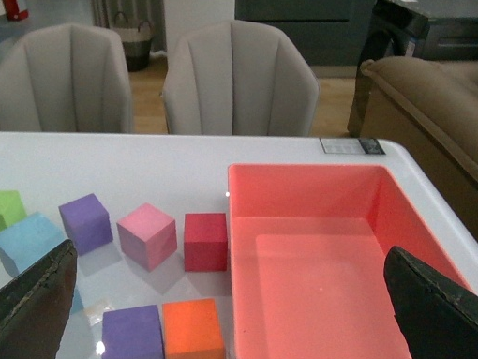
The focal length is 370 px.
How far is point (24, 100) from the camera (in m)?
1.215
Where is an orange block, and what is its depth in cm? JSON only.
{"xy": [194, 344], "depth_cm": 38.3}
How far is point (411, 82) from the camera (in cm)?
136.9
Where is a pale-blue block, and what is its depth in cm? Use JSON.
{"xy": [22, 244], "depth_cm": 47.8}
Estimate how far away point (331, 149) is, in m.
0.847
